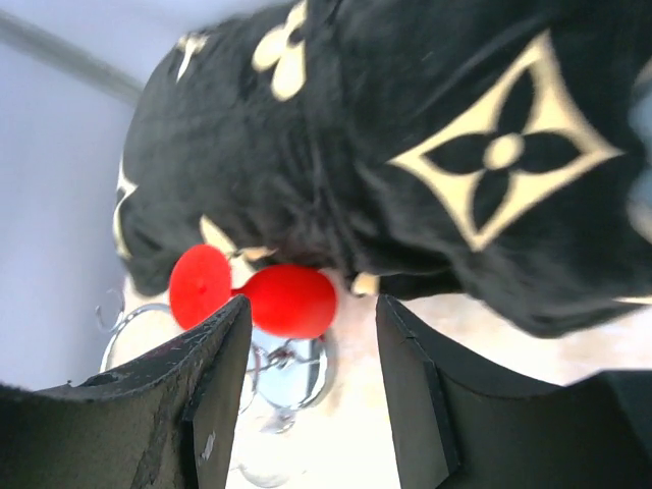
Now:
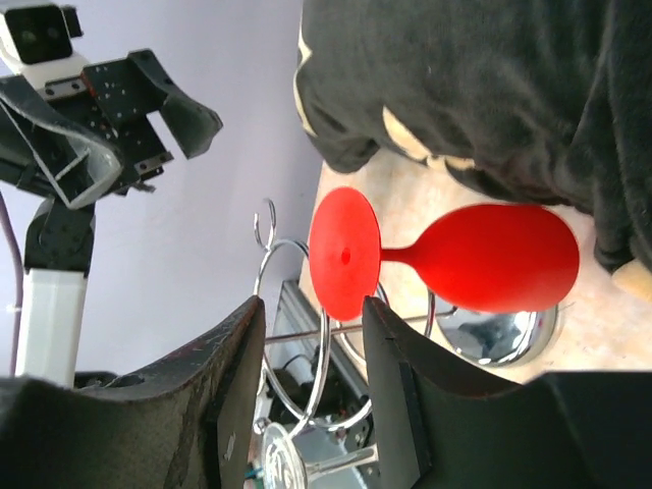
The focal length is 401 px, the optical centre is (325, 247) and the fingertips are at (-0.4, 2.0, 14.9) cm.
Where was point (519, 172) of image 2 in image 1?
[292, 245]
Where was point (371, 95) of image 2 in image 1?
[192, 208]
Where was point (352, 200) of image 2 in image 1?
[207, 248]
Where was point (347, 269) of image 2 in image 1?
[205, 299]
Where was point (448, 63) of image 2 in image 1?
[245, 182]
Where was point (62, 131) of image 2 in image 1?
out of view
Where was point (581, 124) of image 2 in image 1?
[316, 202]
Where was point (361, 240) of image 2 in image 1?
[214, 278]
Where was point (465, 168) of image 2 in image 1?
[259, 257]
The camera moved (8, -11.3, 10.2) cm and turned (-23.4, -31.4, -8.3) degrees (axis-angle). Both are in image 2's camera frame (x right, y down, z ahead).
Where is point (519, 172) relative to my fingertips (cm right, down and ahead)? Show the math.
In image 1: (292, 245)
Lens distortion: small
Corrected for the turn = (292, 245) rotated by (23.4, 31.4, 8.3) degrees = (554, 68)
Disparity in y = 68 - 172 = -104 px
Pixels from centre = 68 - 247 = -179 px
Depth = (focal length * move down - pixels from centre * move ahead) / disparity = (401 * (-11.3) - (-179) * 10.2) / (-104) = (-4531.3 - (-1825.8)) / (-104) = -2705.5 / (-104) = 26.0 cm
Right of the camera = (x - centre x) * depth / focal length = (519 - 325) * 26.0 / 401 = 12.6 cm
Down from the camera = (y - centre y) * depth / focal length = (172 - 247) * 26.0 / 401 = -4.9 cm
Offset = (right, down, depth) - fingertips = (12.6, -4.9, 26.0) - (-0.4, 2.0, 14.9) = (13.0, -6.9, 11.1) cm
If I closed now, would that point be between the fingertips? no
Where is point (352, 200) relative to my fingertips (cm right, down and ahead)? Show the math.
In image 1: (207, 248)
Lens distortion: small
Corrected for the turn = (207, 248) rotated by (23.4, 31.4, 8.3) degrees = (449, 69)
Disparity in y = 69 - 200 = -131 px
Pixels from centre = 69 - 247 = -178 px
Depth = (focal length * move down - pixels from centre * move ahead) / disparity = (401 * (-11.3) - (-178) * 10.2) / (-131) = (-4531.3 - (-1815.6)) / (-131) = -2715.7 / (-131) = 20.7 cm
Right of the camera = (x - centre x) * depth / focal length = (352 - 325) * 20.7 / 401 = 1.4 cm
Down from the camera = (y - centre y) * depth / focal length = (200 - 247) * 20.7 / 401 = -2.4 cm
Offset = (right, down, depth) - fingertips = (1.4, -2.4, 20.7) - (-0.4, 2.0, 14.9) = (1.8, -4.4, 5.8) cm
If I closed now, would that point be between the fingertips? no
